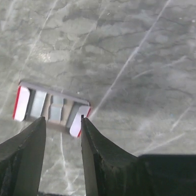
Compared with the fingertips, the small open cardboard tray at 22,103 sits off to the side by 40 mm to the left.
The forward distance from the fingertips along the approach axis to the small open cardboard tray at 22,103 is 31 mm.
